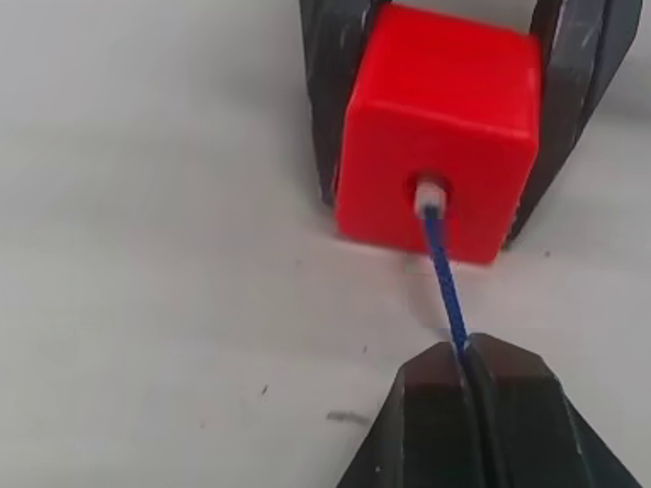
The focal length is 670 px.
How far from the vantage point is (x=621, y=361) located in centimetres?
10.3

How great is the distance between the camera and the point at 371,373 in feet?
0.329

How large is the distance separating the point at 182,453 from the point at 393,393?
0.031 m

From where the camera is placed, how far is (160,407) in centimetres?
9.6

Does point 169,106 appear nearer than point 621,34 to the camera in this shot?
No

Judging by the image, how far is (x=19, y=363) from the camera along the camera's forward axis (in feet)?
0.330

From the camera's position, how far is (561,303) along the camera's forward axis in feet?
0.361

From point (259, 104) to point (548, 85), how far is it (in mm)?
59

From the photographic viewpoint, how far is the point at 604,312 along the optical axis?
10.9cm

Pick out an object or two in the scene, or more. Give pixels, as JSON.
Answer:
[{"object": "lace", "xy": [446, 283]}]

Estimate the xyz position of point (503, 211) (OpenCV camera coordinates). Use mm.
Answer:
(28, -5, 104)

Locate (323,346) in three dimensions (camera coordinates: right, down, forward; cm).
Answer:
(0.0, 1.6, 10.3)

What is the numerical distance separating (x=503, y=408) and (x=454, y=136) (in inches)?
1.64

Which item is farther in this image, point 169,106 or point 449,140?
point 169,106

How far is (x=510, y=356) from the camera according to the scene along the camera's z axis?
0.289ft

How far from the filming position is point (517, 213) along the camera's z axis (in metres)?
0.114

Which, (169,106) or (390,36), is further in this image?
(169,106)

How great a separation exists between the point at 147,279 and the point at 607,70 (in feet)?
0.273
